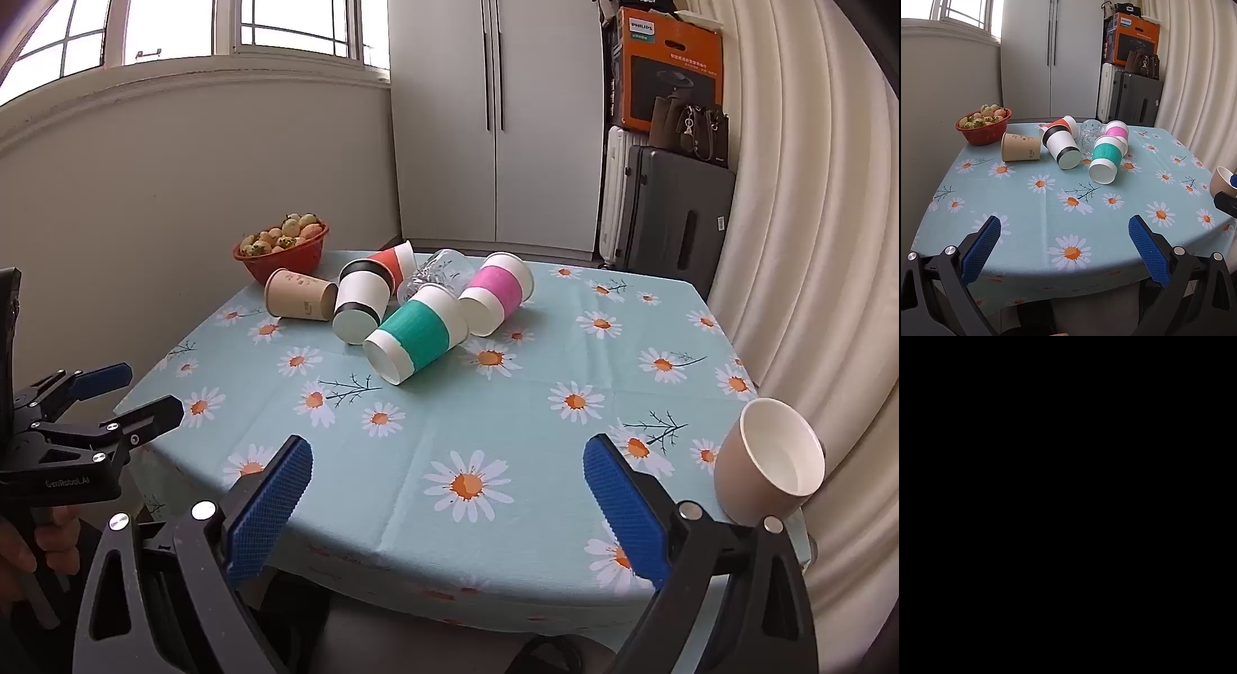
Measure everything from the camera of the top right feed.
distance camera the table seen at (1039, 207) -> 26.9 centimetres
Estimate depth: the tan paper cup seen at (1021, 150). -> 34.1 centimetres
distance from camera to the black-banded white cup seen at (1062, 148)? -> 33.1 centimetres
What depth does the camera see the point at (1158, 231) at? -> 23.1 centimetres
Estimate the distance between the camera and the green-sleeved cup seen at (1105, 163). -> 29.3 centimetres
the point at (1179, 198) further from lens than the point at (1078, 121) -> No
Would you say the point at (1071, 74) lies more than 60 centimetres from where the camera is? -> Yes
